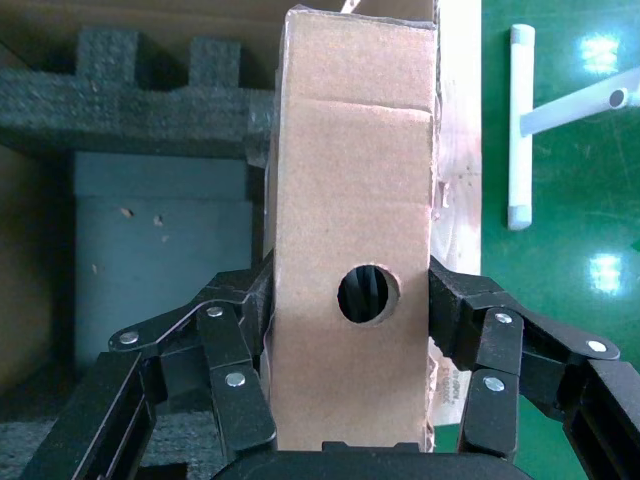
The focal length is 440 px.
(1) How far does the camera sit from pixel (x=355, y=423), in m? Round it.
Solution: Around 0.14 meters.
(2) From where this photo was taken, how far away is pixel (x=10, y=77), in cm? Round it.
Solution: Around 32 centimeters.
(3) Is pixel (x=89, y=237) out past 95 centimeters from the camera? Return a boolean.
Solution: False
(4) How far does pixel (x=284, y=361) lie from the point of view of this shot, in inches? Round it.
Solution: Around 5 inches.
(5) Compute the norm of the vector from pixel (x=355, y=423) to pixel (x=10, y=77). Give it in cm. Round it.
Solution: Around 34 centimeters.
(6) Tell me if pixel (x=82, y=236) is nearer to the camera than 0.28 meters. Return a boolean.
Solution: False
